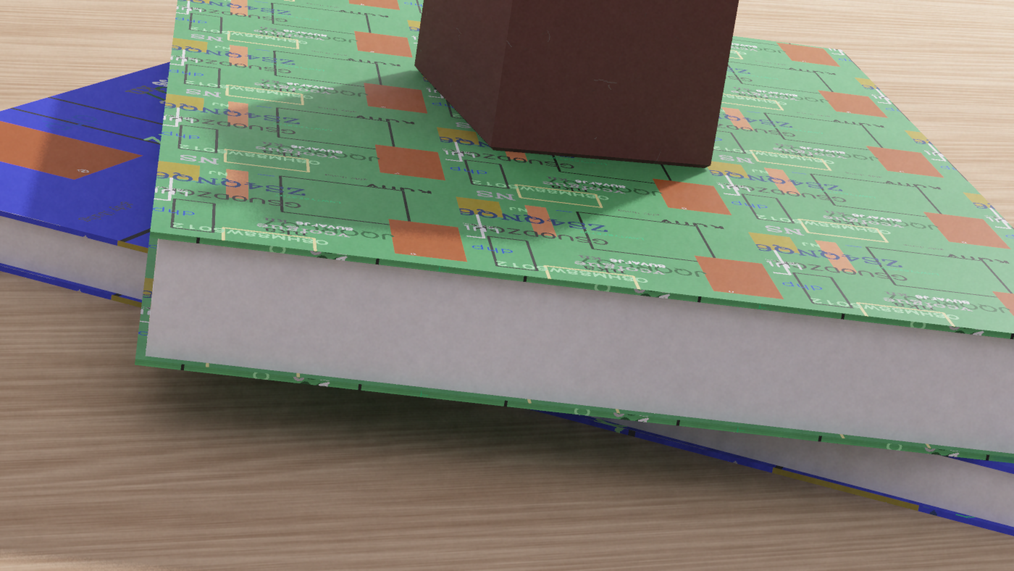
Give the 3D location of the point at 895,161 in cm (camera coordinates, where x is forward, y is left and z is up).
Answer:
(56.9, -7.7, 2.5)

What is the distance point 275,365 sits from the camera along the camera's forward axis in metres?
0.451

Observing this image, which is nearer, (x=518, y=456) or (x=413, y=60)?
(x=518, y=456)

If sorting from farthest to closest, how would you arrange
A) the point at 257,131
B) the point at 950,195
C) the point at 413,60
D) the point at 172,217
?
1. the point at 413,60
2. the point at 950,195
3. the point at 257,131
4. the point at 172,217

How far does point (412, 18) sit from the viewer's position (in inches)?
25.17

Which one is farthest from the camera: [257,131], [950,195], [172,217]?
[950,195]

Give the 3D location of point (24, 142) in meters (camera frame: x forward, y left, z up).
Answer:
(0.570, 0.096, 0.028)

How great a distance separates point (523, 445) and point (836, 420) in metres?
0.052

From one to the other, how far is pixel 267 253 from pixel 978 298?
4.72 inches

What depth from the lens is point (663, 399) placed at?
458 millimetres

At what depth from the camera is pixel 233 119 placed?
0.520 meters

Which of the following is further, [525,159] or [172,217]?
[525,159]

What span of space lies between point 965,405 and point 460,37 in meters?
0.139

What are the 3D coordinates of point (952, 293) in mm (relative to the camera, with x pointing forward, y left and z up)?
(476, -74, -1)

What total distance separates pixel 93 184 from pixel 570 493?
0.458ft

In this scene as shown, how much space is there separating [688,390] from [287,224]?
6.9cm

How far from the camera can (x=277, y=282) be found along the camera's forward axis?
447mm

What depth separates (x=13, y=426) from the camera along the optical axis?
44.5cm

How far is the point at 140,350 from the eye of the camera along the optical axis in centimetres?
45.1

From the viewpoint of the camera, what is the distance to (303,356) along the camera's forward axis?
0.451m

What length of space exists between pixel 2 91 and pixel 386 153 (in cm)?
17.4

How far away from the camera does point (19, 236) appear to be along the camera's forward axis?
52.2 cm
